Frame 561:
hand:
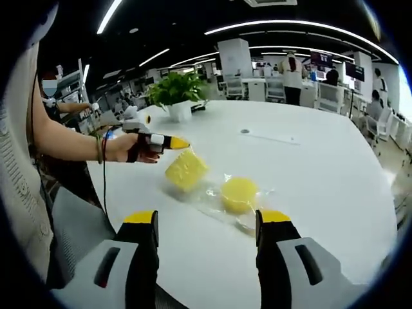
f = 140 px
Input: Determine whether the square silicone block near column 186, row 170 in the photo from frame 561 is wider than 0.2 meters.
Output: No
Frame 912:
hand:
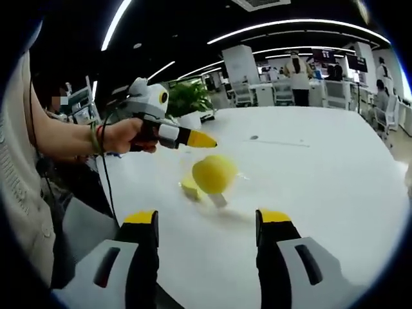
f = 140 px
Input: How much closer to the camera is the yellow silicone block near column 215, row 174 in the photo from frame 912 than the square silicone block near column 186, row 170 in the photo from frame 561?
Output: 0.092 meters
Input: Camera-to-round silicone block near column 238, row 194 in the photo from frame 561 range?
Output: 0.268 meters
